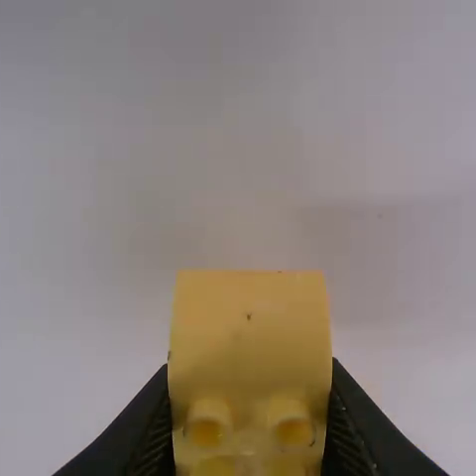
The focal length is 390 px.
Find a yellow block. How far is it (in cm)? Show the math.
Position in the image: (251, 354)
Edge pixels: (169, 372), (330, 372)
Size in the image = 330 − 169 = 161 px
Real size ≈ 3.3 cm
Depth = focal length × real size ÷ size in the image = 390 × 3.3 ÷ 161 = 8.0 cm
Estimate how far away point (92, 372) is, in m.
0.14
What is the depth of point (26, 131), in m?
0.10
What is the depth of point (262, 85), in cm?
10.3
